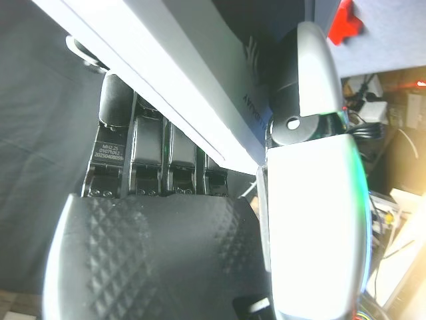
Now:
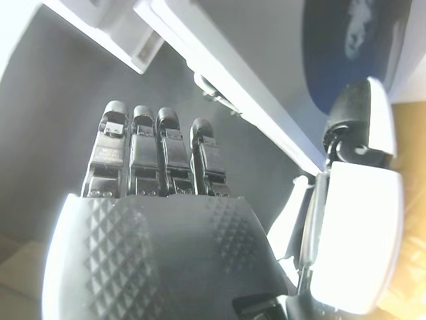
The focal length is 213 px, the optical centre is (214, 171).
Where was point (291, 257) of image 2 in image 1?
hidden
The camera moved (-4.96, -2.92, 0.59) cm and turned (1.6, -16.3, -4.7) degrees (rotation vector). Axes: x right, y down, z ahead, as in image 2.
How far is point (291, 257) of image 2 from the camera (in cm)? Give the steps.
Same point in image 1: hidden, so can't triangulate
Depth by eye ~ 47.6 cm
